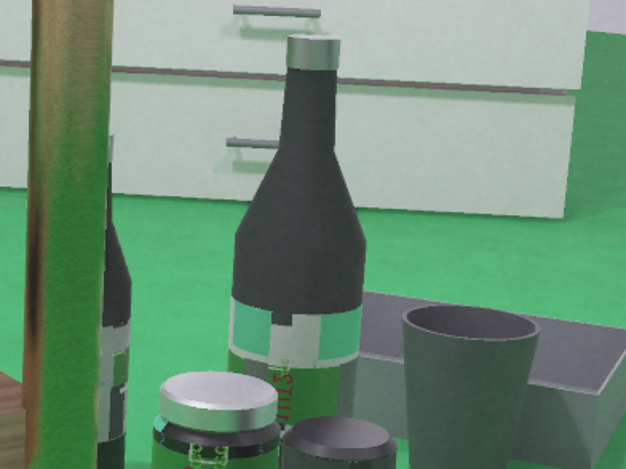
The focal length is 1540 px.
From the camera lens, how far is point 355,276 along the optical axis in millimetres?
874

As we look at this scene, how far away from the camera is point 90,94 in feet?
0.885

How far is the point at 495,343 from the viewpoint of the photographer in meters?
1.001

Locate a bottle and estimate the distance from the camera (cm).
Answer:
[301, 257], 85.4 cm

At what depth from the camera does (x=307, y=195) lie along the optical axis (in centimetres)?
86.0

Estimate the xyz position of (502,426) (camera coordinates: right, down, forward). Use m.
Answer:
(0.124, 0.127, 1.027)

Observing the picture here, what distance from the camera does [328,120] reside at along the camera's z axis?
86.6cm

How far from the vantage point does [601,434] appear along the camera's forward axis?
3.649 ft

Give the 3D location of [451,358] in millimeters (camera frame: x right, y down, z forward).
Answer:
(89, 80, 1006)

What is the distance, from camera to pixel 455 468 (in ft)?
3.376

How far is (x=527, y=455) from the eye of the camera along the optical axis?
109.7cm
